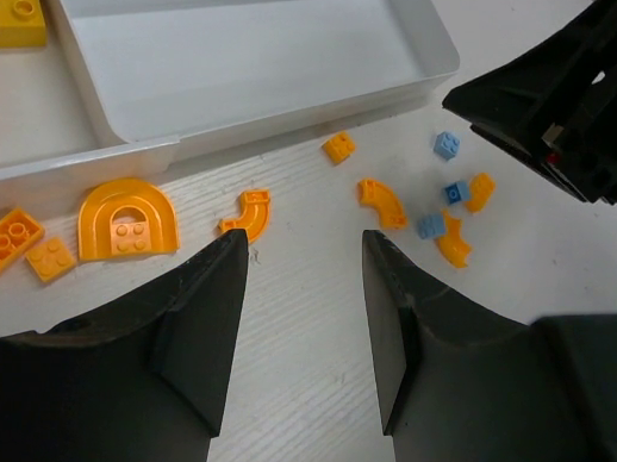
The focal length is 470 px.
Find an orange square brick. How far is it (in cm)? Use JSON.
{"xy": [49, 258], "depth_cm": 21.5}
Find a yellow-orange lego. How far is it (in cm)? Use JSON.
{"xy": [14, 232], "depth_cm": 21.6}
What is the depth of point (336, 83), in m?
0.338
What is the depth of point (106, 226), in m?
0.234
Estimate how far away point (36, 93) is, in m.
0.241
